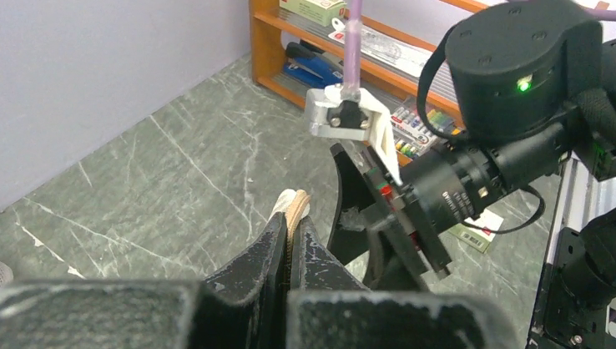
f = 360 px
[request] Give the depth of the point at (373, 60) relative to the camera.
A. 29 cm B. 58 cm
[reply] B
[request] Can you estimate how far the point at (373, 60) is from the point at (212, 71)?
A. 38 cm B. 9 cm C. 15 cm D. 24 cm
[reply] A
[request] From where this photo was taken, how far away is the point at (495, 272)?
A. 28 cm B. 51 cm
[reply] B
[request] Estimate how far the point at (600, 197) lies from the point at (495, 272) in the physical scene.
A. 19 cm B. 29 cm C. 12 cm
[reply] B
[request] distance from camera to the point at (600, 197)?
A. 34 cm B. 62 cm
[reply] B
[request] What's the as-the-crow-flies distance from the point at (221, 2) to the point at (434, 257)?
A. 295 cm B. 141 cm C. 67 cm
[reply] C
